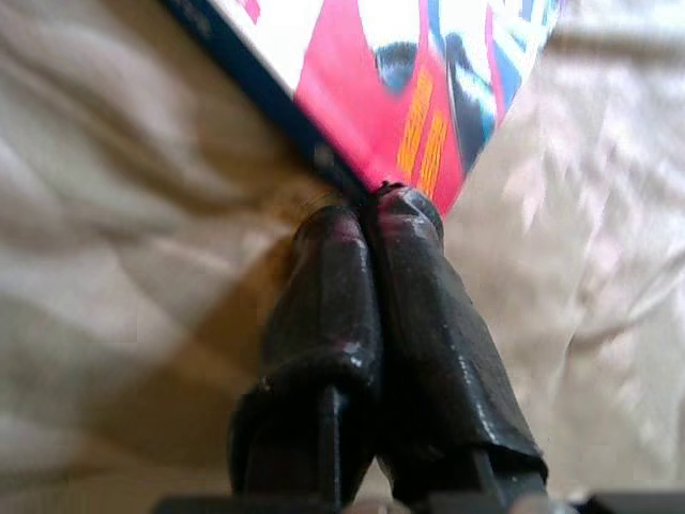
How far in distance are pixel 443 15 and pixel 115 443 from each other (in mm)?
126

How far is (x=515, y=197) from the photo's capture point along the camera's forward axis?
0.149 m

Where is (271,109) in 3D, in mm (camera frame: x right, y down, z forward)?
(-14, -30, 90)

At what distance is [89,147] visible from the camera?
0.077 metres

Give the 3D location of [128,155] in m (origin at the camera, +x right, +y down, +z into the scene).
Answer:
(-0.039, -0.018, 0.080)

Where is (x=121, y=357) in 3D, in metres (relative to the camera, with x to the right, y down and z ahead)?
(-0.039, 0.019, 0.078)

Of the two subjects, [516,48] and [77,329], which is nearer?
[77,329]

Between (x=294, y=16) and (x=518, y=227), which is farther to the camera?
(x=518, y=227)

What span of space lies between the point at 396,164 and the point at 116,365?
73mm

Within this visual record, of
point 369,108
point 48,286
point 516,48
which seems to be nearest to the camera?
point 48,286

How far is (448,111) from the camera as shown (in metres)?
0.118

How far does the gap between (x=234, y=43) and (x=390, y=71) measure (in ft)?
0.127

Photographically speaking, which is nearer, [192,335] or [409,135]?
[192,335]

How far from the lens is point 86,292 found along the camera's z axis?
0.251ft

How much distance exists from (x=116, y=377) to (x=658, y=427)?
0.617 feet

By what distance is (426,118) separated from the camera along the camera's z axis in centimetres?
11.1

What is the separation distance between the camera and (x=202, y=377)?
0.084 metres

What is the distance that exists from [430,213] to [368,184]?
1.6 cm

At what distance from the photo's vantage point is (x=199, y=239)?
3.52 inches

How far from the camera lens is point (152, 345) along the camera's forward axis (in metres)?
0.081

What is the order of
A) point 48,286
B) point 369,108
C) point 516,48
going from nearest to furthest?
point 48,286 → point 369,108 → point 516,48

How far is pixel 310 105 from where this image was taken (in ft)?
0.281

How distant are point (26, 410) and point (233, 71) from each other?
71 mm
